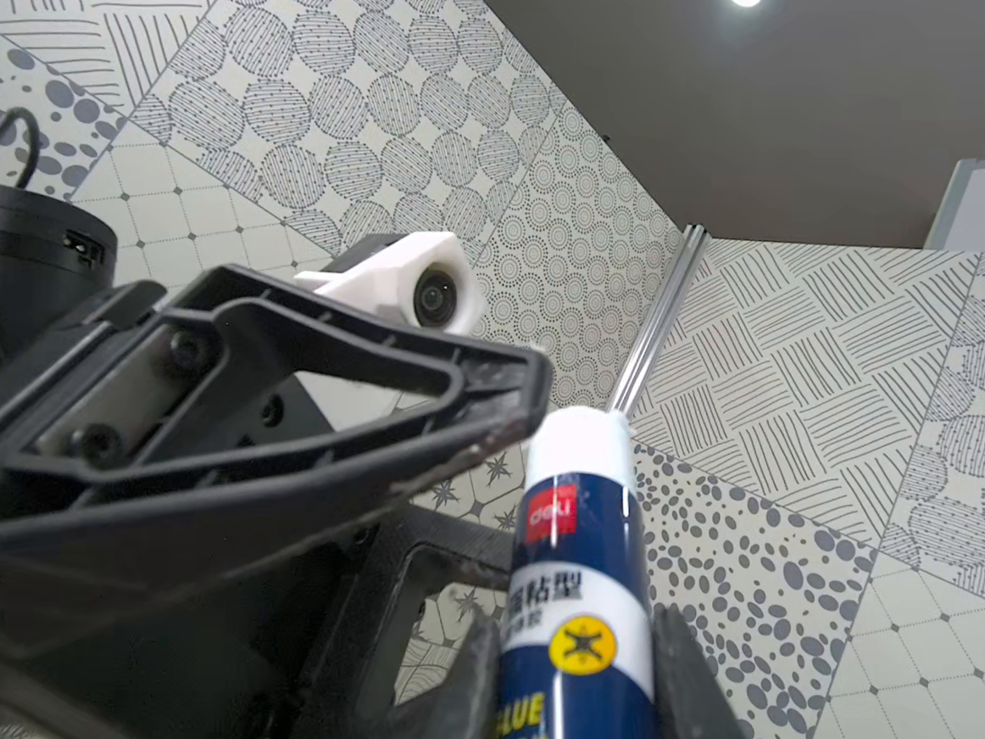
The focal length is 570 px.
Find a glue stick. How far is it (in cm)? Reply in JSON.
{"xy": [572, 728], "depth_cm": 7.0}
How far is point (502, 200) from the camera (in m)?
0.732
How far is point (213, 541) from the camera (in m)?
0.076
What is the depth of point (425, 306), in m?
0.185
